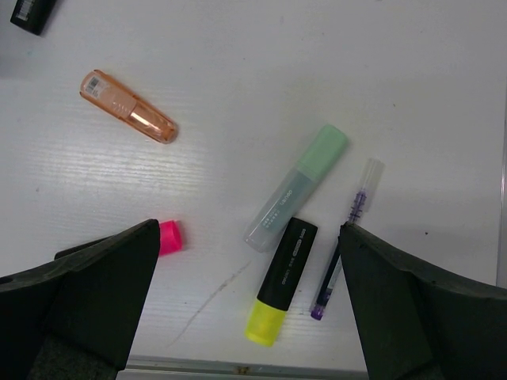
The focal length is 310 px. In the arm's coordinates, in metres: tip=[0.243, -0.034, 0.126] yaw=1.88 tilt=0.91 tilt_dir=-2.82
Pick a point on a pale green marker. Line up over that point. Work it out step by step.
Pale green marker: pixel (325, 150)
Spot straight below the gripper: (256, 215)
Error right in the image ≈ 0.055 m
Error up in the image ≈ 0.052 m
Image right, in the arm's axes = (cos(yaw), sin(yaw)) = (cos(1.88), sin(1.88)) = (-0.304, 0.953)
Image up, in the arm's axes = (-sin(yaw), cos(yaw)) = (-0.953, -0.304)
Move = error right * image right + error up * image up = 0.055 * (-0.304, 0.953) + 0.052 * (-0.953, -0.304) = (-0.066, 0.037) m
New position = tip + move = (0.243, -0.034) + (-0.066, 0.037) = (0.177, 0.003) m
Length of the move = sqrt((-0.066)^2 + 0.037^2) = 0.076 m
Lined up already (within 0.02 m)? 0.076 >= 0.02, so no
